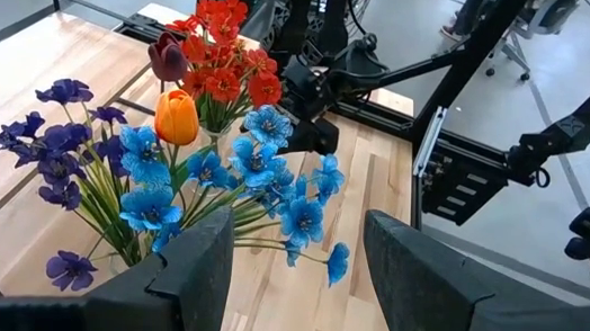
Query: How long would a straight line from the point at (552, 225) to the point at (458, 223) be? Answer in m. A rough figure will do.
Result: 1.61 m
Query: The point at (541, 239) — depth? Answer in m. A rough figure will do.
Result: 2.08 m
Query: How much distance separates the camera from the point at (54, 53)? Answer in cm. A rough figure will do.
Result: 52 cm
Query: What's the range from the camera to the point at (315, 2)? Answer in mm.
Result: 695 mm
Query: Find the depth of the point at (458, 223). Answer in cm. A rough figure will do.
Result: 98 cm
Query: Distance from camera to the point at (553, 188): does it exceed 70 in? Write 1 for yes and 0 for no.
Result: 1
